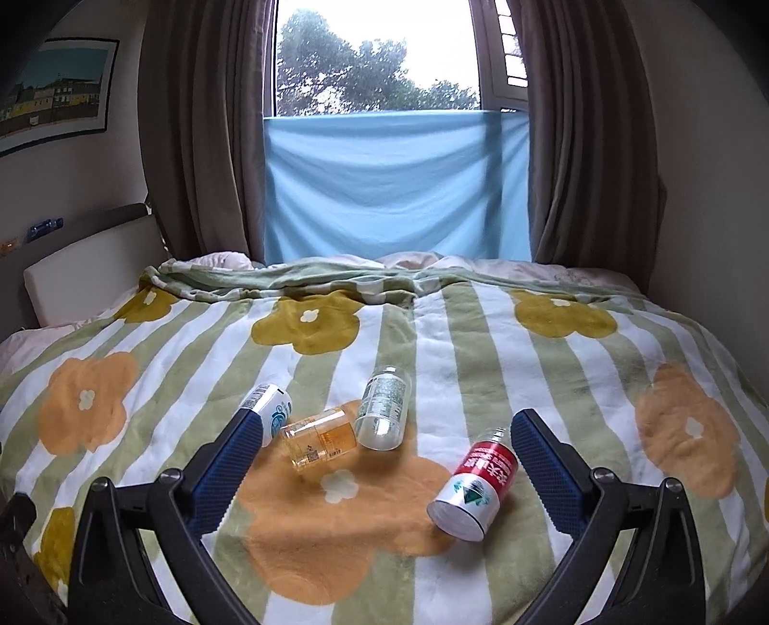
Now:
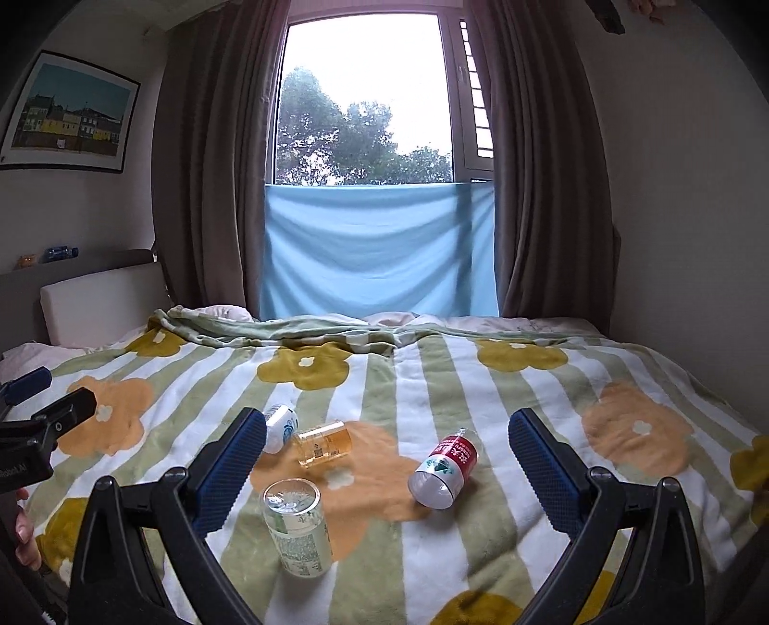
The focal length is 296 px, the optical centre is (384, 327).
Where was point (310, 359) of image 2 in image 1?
[314, 313]
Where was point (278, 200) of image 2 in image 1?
[279, 133]
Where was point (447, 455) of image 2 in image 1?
[481, 474]
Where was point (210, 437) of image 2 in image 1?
[193, 425]
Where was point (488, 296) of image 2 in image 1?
[520, 236]
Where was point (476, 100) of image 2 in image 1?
[504, 26]
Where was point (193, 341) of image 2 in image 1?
[186, 297]
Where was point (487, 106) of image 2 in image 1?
[518, 32]
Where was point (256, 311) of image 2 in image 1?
[260, 253]
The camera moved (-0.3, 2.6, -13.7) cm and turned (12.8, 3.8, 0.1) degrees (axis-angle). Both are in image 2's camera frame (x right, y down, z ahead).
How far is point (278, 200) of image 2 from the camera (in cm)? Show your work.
Same point in image 1: (279, 133)
Lens distortion: too large to triangulate
Estimated depth ~ 119.6 cm
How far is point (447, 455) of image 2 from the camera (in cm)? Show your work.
Same point in image 1: (481, 474)
Lens distortion: too large to triangulate
Estimated depth ~ 35.2 cm
